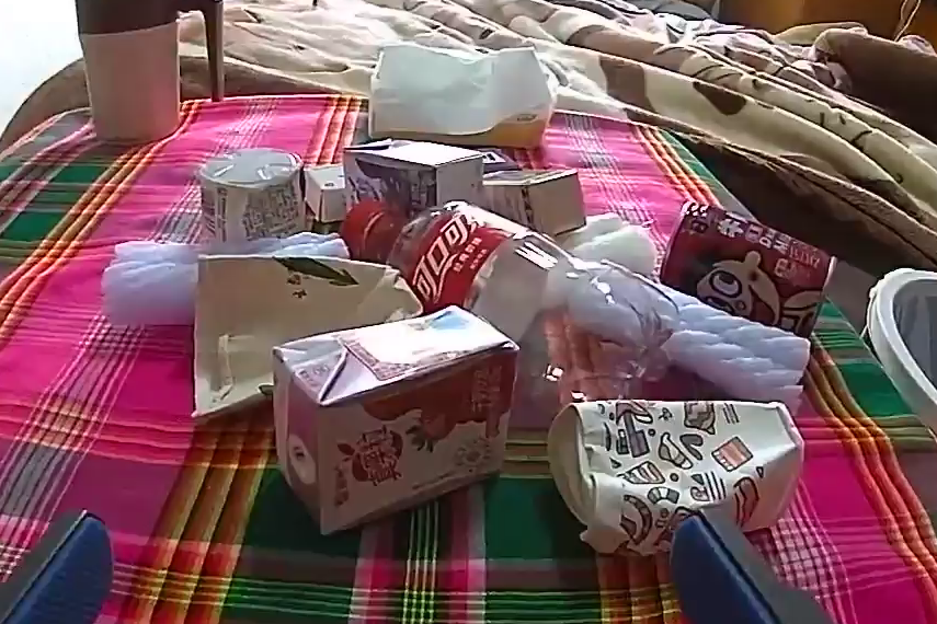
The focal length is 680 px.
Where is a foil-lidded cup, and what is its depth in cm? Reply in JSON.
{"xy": [252, 197], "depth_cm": 29.7}
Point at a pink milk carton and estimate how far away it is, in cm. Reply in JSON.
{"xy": [395, 416], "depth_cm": 19.7}
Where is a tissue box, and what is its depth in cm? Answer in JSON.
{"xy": [466, 99], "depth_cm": 47.3}
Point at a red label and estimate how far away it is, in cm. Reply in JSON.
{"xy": [488, 268], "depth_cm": 25.2}
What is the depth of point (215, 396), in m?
0.255
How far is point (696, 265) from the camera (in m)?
0.310
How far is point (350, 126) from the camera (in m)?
0.523
